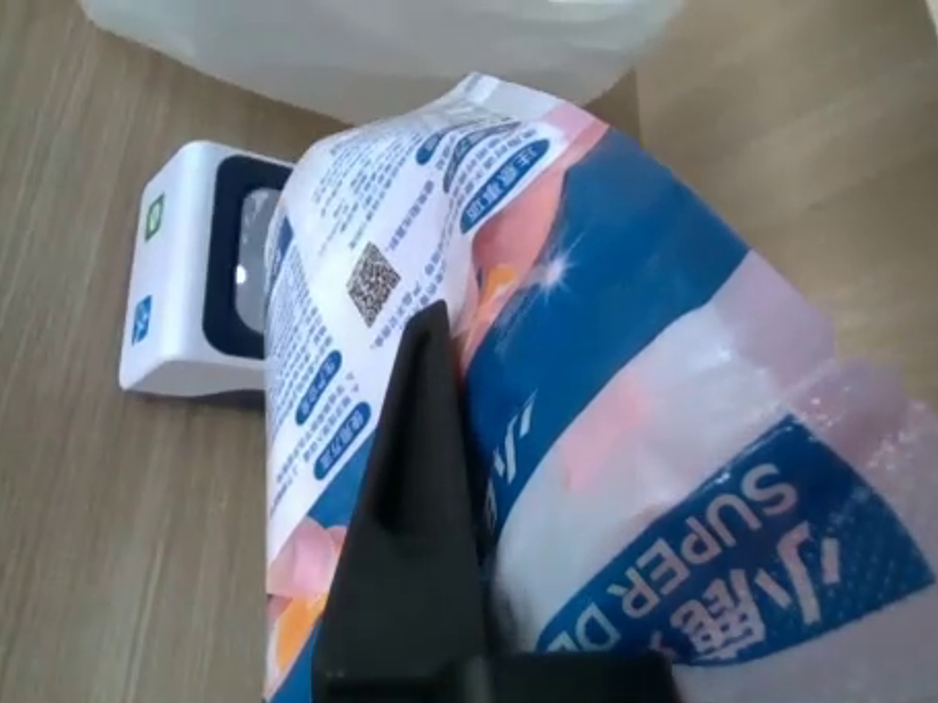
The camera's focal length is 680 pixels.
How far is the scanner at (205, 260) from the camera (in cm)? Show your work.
Physical size ≈ 9.7 cm
Endpoints: (187, 396), (221, 145)
Size in the image = √((221 − 187)² + (396 − 145)²) = 253 px
Distance = focal length × physical size / size in the image = 680 × 9.7 / 253 = 26.1 cm
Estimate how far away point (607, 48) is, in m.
0.311
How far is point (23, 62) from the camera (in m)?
0.261
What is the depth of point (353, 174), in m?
0.155
